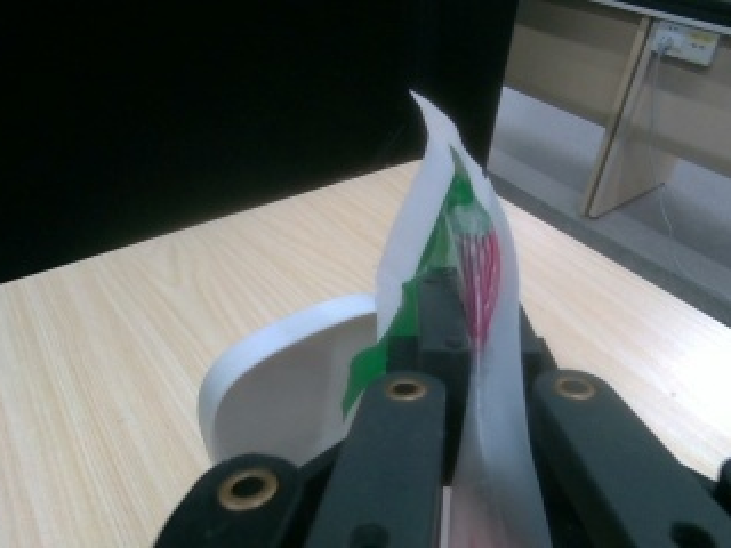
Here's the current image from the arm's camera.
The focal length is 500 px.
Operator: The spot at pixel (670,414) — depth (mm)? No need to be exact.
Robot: 338
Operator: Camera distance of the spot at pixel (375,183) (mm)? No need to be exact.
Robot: 575
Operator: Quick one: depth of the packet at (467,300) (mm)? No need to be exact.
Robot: 91
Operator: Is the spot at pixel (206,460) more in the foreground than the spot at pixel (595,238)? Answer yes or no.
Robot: yes
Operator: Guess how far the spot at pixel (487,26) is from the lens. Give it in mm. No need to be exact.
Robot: 1271
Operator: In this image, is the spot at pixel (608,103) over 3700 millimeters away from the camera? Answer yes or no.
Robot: no
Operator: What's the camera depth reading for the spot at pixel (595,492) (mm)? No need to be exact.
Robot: 53
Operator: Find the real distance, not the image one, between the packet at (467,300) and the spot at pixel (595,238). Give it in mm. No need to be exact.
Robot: 1857
